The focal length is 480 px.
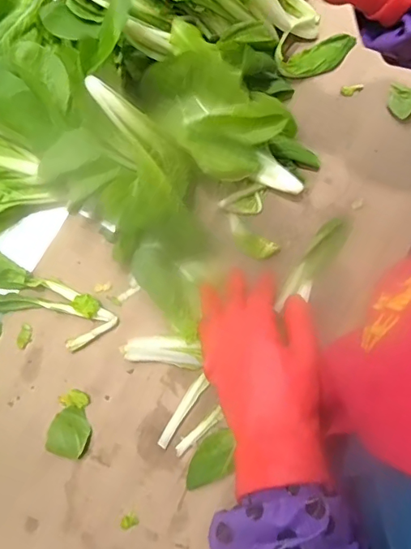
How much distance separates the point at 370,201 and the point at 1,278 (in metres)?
0.365

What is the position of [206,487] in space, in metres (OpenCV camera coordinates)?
(0.002, 0.178, 0.433)

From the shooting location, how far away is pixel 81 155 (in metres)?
0.430

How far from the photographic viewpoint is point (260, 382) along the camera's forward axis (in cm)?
35.1

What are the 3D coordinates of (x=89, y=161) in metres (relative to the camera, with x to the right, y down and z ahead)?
(-0.104, -0.105, 0.432)

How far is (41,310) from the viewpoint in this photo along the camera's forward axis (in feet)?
1.518

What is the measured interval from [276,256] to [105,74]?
0.239 m

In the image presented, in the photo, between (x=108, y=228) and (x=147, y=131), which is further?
(x=108, y=228)

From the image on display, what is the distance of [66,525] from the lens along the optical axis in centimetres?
43.8

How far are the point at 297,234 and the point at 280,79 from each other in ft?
0.544

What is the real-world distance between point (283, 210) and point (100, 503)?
30.8 cm

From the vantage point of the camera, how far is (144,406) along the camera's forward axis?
45.2 centimetres

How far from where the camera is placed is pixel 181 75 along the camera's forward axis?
17.82 inches

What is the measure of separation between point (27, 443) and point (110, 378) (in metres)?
0.087

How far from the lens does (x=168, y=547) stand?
1.411 ft

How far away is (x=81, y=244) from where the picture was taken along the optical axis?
18.60 inches

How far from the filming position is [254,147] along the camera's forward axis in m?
0.460

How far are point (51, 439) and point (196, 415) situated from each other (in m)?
0.125

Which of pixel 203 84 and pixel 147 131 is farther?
pixel 203 84

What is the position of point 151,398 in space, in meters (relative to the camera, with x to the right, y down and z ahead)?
(-0.048, 0.109, 0.453)
